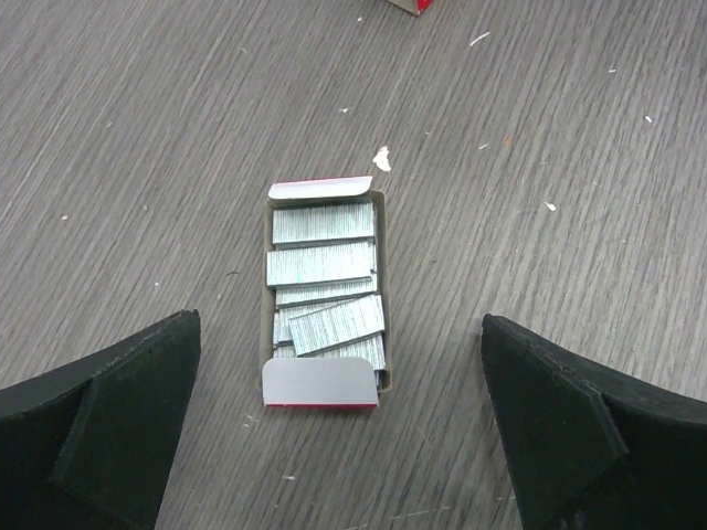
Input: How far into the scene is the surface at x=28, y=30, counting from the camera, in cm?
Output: 22.5
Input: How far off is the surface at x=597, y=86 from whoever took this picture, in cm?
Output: 17.9
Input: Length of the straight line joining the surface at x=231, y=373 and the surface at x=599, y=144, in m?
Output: 0.154
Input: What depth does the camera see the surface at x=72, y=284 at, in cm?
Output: 18.3
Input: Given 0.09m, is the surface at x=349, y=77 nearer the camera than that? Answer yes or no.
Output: No
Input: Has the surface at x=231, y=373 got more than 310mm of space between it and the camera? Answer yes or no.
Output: No
